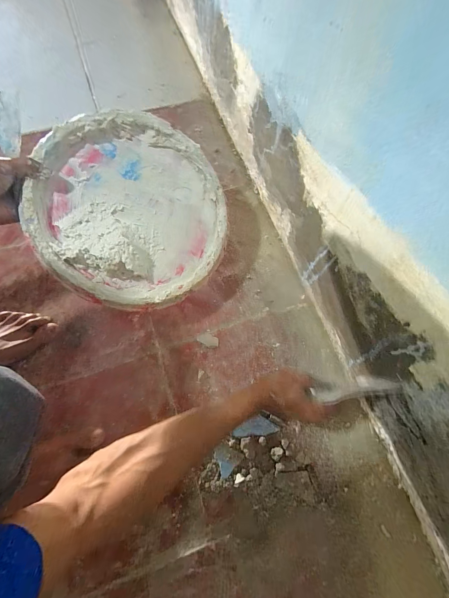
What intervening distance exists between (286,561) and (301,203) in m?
0.556

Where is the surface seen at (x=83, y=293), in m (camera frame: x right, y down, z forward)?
(-0.213, -0.009, 0.392)

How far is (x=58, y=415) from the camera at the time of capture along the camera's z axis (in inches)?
16.86

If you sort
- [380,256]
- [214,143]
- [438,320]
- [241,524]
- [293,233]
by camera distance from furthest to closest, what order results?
[214,143], [293,233], [241,524], [380,256], [438,320]

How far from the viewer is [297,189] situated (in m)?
0.442

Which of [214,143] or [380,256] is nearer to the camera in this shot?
[380,256]

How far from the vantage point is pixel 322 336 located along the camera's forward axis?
0.498 meters

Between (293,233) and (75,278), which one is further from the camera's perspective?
(293,233)

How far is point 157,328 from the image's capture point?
1.630 feet

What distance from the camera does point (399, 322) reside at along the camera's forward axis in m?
0.319

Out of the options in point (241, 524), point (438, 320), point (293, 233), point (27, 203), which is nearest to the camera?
point (438, 320)

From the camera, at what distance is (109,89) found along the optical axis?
118.2 cm

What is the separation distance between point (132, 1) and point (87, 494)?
1318mm

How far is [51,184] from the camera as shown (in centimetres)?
38.4

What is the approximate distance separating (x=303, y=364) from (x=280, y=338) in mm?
62

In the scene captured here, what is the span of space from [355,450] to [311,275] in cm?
30.7

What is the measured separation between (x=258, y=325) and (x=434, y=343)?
10.66 inches

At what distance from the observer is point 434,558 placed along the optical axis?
0.392 metres

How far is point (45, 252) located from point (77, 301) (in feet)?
0.522

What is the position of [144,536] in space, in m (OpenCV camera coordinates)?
(-0.120, 0.358, 0.394)

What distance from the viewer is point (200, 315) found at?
1.660 ft

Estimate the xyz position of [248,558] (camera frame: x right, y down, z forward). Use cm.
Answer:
(3.6, 38.4, 38.6)
